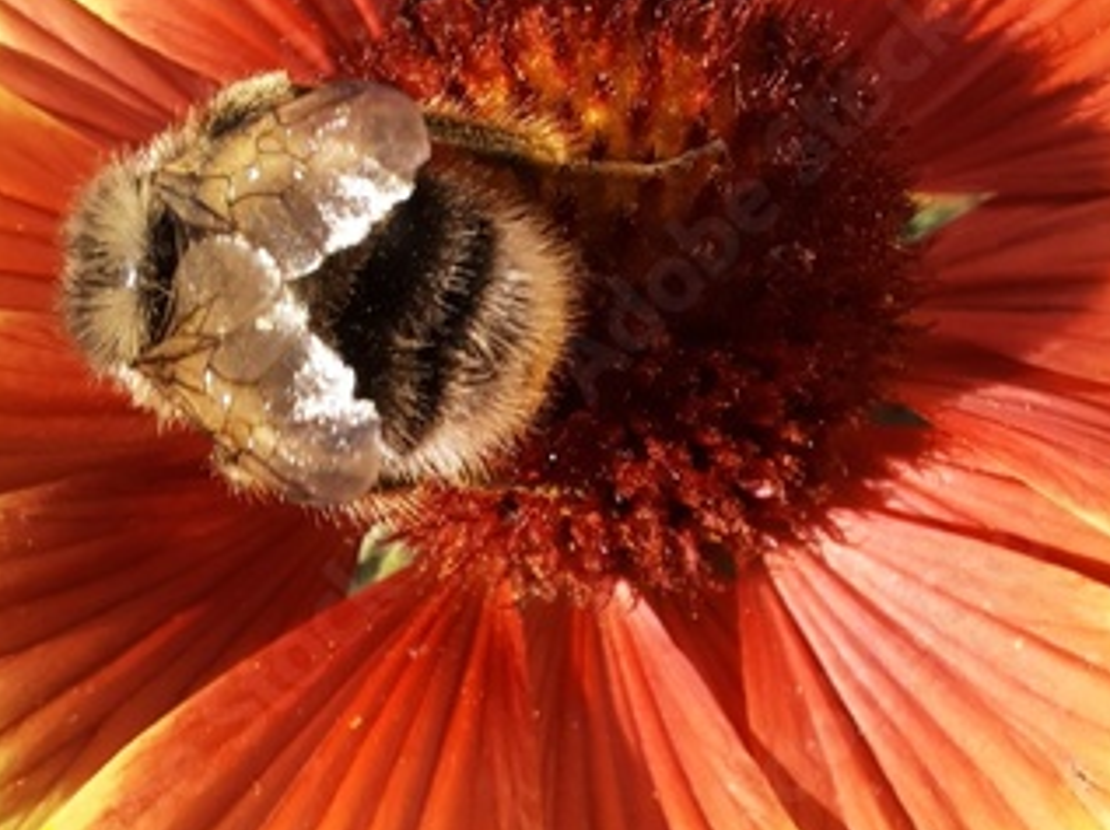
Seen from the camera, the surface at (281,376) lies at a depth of 83 millimeters.
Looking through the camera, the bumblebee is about 82 millimeters away.
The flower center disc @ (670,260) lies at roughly 95 millimeters from the camera.
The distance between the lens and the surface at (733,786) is 97 millimeters.
